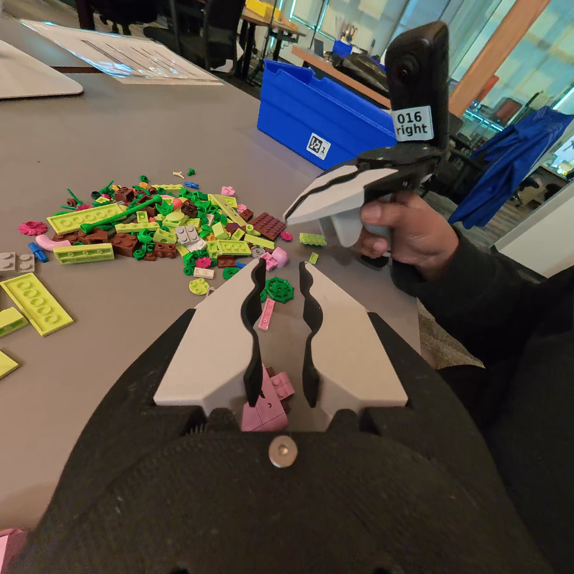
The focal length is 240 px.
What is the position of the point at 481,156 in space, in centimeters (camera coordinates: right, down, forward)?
(146.0, -97.8, 180.5)

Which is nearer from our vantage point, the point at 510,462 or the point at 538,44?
the point at 510,462

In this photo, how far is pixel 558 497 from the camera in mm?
142

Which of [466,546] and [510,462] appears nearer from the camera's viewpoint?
[466,546]

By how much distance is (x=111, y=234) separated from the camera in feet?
0.650

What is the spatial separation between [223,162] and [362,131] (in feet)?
0.757

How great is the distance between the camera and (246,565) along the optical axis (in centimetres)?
3.7

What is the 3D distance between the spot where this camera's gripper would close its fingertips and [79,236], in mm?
160

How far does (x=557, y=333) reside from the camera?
0.198 metres

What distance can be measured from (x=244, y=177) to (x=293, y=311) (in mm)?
228

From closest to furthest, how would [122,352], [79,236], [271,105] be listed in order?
[122,352] < [79,236] < [271,105]

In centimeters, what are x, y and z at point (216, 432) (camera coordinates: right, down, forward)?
(-1.6, 3.4, 5.6)

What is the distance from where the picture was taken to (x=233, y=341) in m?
0.081

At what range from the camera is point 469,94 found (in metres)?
2.026

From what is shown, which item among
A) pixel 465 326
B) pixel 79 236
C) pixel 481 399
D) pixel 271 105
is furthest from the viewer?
pixel 271 105

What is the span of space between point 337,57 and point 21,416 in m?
2.015

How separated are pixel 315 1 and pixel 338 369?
23.080 ft

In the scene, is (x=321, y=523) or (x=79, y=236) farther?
(x=79, y=236)

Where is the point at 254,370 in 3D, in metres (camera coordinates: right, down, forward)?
(-0.010, 0.025, 0.071)

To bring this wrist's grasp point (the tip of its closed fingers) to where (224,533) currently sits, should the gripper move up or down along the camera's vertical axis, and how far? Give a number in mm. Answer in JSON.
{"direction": "down", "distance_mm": 55}

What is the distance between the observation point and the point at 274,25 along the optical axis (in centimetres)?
297.0

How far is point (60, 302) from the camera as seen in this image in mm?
157

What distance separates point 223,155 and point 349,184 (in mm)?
248

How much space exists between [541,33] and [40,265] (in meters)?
7.282

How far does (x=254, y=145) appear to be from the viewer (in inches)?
16.72

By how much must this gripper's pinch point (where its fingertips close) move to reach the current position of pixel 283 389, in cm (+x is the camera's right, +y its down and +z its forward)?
(-0.2, 8.5, 1.2)

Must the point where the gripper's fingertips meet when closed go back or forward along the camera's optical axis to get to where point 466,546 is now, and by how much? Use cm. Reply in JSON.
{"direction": "back", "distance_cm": 11.4}
